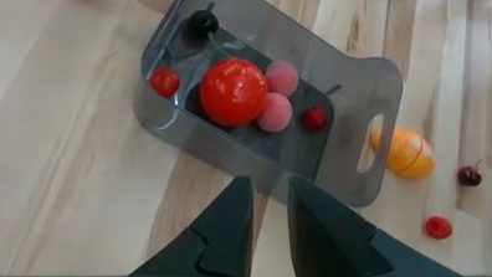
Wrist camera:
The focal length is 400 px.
Which would survive longer if the image were gradually cropped from the left: the red ball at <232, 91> or the small red cherry at <313, 117>?
the small red cherry
If some code reports x(the red ball) < x(the small red cherry at <313, 117>) for this photo, which way across the image, left or right, does its x-axis run?
right
